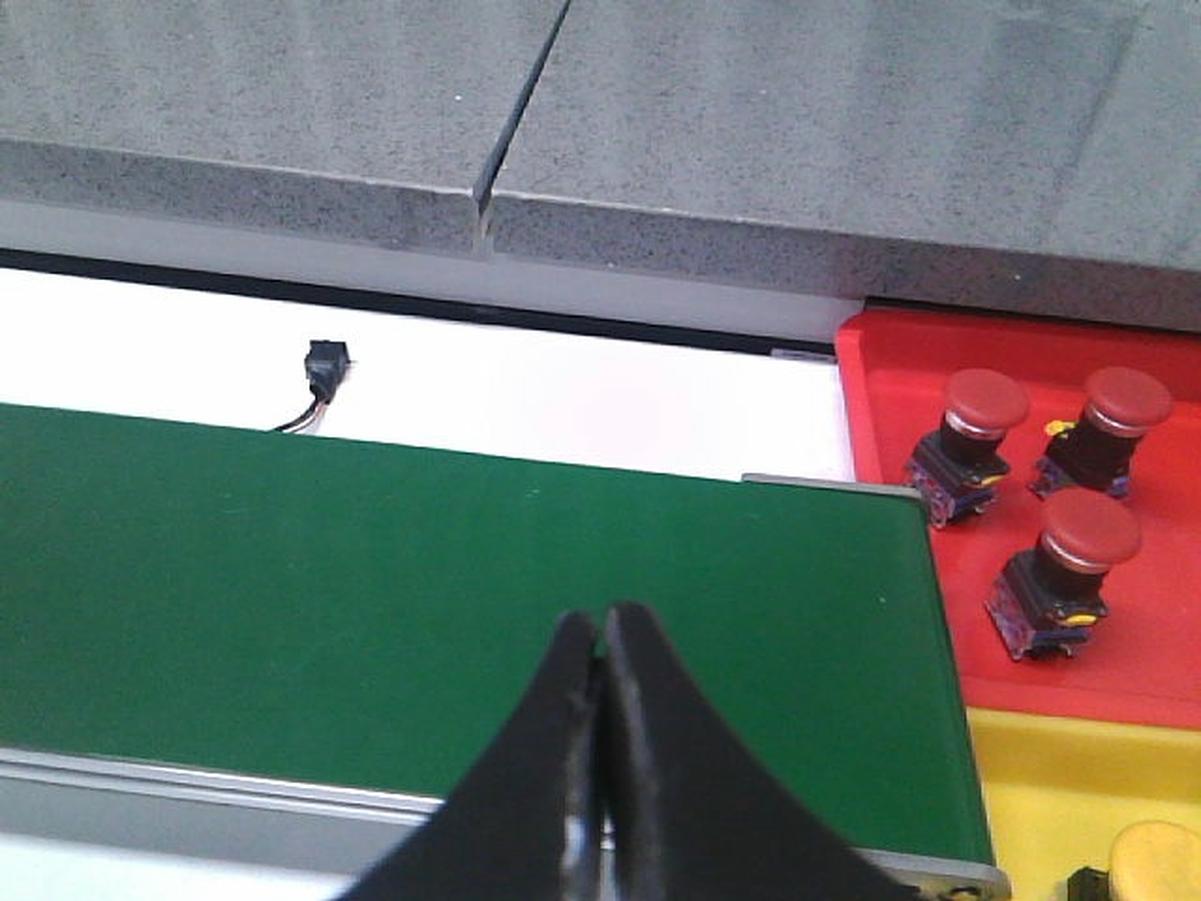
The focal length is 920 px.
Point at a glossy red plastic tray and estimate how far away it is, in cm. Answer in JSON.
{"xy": [1136, 674], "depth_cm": 40.9}
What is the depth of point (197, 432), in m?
0.39
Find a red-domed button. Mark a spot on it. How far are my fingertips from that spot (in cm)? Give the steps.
Where the fingertips would meet: at (618, 682), depth ≈ 11.7 cm
Red-domed button: at (1091, 530), depth ≈ 36.8 cm
Ahead = object depth - fingertip depth = 36.8 - 11.7 = 25.1 cm
Right of the fingertips ≈ 19.3 cm
Down from the fingertips ≈ 0.8 cm
Total distance = √(ahead² + right² + down²) = √(25.1² + 19.3² + 0.8²) = 31.7 cm
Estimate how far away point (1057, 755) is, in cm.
36.3
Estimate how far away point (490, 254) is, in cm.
53.0
